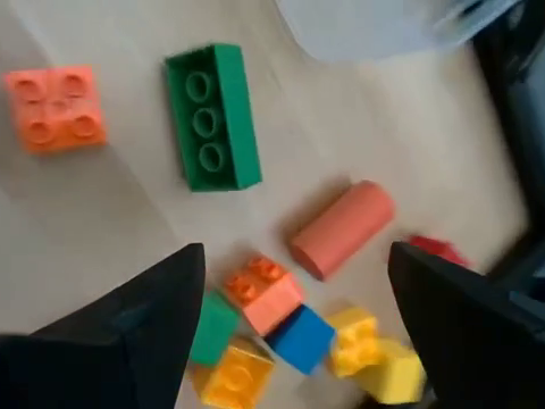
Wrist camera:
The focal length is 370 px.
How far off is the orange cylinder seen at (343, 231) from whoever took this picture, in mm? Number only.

210

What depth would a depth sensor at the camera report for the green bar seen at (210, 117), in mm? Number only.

173

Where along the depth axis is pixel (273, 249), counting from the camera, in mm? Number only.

221

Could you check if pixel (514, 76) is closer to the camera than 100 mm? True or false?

false

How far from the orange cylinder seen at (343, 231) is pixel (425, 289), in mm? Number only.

120

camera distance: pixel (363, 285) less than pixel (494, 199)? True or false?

true

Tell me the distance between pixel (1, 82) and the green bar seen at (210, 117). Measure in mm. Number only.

89

